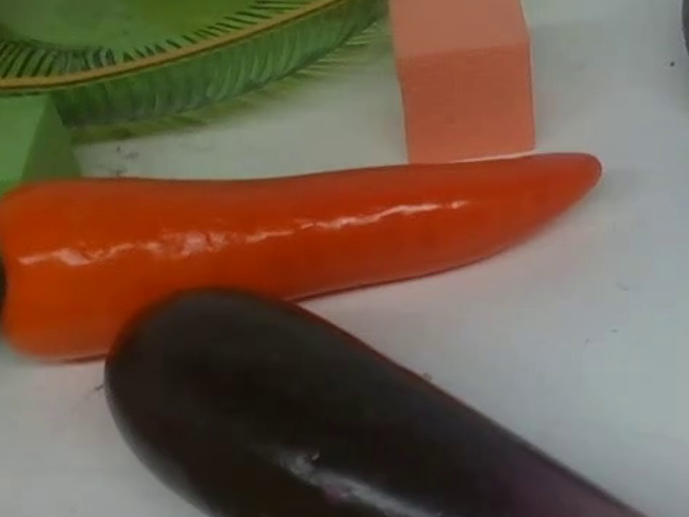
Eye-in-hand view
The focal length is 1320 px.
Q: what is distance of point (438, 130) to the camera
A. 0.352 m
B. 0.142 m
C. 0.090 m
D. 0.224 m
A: A
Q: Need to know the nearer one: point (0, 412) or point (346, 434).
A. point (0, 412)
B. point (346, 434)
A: B
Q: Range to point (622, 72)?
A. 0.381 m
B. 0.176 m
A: A
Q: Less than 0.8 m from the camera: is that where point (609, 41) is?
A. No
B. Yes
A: B
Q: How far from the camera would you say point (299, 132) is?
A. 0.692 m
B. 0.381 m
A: B
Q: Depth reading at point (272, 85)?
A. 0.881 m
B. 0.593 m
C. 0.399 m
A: C
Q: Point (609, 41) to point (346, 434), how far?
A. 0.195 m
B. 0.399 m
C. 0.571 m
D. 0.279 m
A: A
